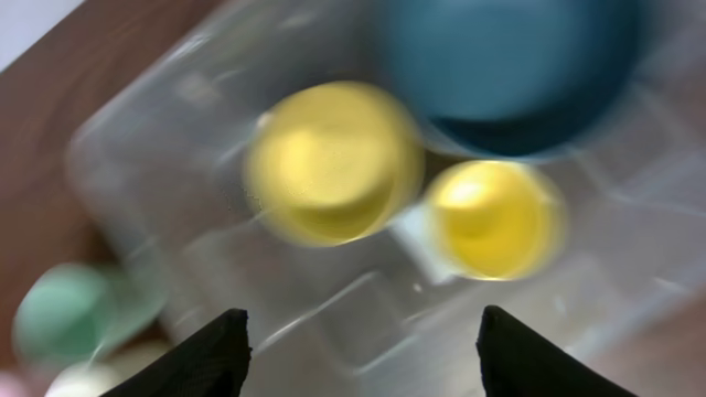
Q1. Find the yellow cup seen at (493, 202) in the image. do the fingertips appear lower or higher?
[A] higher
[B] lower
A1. B

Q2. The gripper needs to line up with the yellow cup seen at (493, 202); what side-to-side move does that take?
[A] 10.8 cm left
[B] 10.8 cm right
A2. B

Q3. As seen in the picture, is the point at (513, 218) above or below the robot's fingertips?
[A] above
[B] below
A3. A

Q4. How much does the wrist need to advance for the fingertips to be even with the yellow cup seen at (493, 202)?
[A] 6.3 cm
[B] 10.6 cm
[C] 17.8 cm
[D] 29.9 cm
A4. C

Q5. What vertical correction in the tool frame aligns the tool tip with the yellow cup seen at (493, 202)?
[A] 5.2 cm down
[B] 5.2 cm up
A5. A

